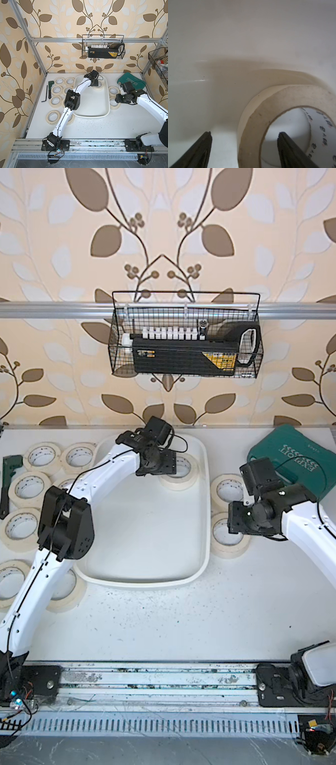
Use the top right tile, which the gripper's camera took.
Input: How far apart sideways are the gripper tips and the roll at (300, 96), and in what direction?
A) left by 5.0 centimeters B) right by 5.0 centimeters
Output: B
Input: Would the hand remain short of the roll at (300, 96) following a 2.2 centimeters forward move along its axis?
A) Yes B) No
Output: B
